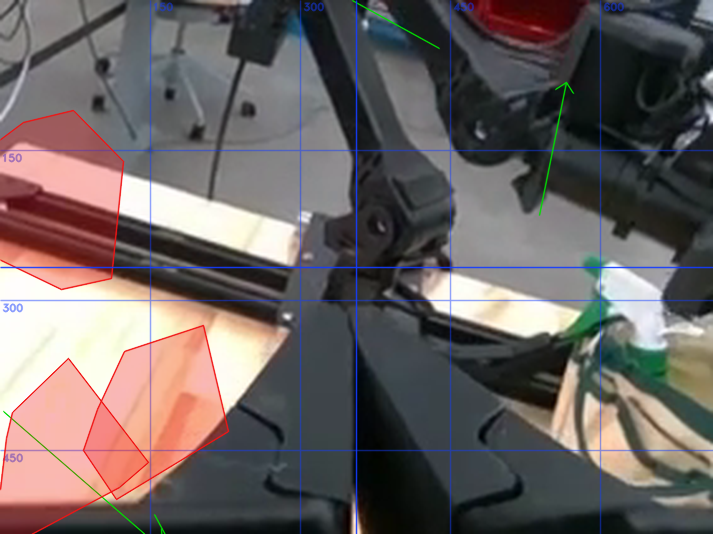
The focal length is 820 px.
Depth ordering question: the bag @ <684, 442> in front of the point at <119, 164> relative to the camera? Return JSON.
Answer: {"value": true}
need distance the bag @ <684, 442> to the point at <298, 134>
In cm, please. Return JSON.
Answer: {"value_cm": 276.3}
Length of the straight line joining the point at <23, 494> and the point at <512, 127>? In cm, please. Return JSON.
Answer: {"value_cm": 40.3}
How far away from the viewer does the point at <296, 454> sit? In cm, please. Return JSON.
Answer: {"value_cm": 6.7}
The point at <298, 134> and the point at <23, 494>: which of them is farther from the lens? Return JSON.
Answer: {"value": "point at <298, 134>"}
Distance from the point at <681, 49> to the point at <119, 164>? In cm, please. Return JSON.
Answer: {"value_cm": 227.9}
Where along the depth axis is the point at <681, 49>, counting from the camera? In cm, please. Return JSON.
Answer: {"value_cm": 52.2}
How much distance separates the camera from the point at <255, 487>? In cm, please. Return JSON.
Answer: {"value_cm": 6.2}
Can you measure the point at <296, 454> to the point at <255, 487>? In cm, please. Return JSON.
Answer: {"value_cm": 0.6}
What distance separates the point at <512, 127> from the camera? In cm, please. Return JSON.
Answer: {"value_cm": 57.3}
